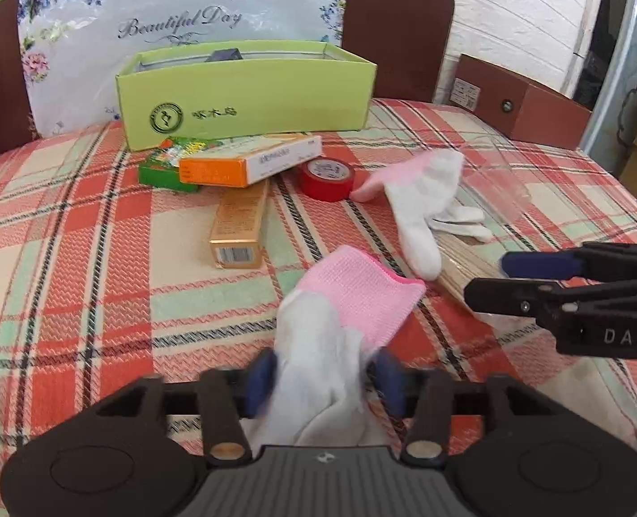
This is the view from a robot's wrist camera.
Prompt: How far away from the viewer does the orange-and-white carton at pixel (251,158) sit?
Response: Depth: 8.4 inches.

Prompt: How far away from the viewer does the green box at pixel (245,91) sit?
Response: Depth: 12.0 inches.

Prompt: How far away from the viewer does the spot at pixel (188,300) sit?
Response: Depth: 7.4 inches.

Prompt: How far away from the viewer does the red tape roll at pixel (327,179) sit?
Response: Depth: 10.5 inches.

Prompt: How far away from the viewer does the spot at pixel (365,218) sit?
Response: Depth: 10.4 inches.

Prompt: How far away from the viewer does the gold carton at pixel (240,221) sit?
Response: Depth: 8.2 inches.

